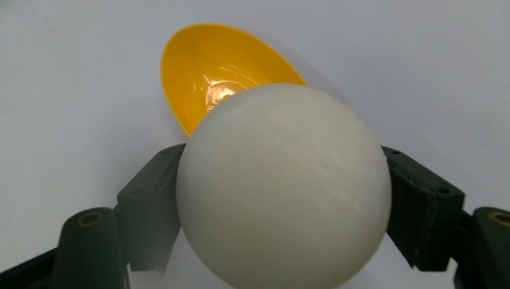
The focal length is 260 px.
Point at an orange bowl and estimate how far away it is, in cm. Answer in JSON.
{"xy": [209, 72], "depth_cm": 19.5}
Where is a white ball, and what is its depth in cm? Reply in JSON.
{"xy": [283, 186], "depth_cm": 6.7}
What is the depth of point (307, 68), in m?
0.221
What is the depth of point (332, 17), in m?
0.231
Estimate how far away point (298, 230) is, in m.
0.067
